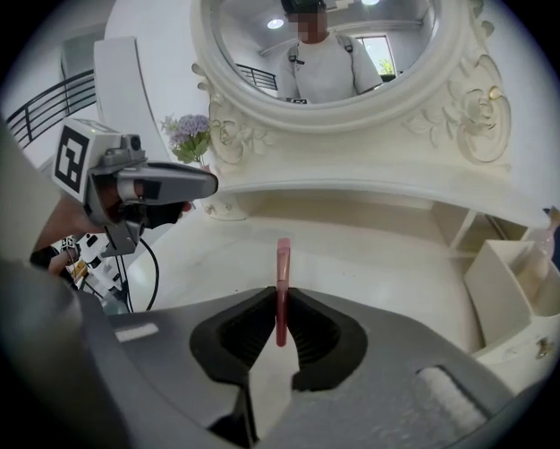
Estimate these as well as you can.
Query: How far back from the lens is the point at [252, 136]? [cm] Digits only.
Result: 28.0
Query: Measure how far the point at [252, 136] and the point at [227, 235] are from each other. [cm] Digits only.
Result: 23.3
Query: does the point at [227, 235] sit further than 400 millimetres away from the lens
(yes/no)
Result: no
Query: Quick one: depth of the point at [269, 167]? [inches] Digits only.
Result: 12.2
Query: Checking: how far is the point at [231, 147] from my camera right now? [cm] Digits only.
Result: 32.0
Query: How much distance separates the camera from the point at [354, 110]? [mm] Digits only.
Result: 155
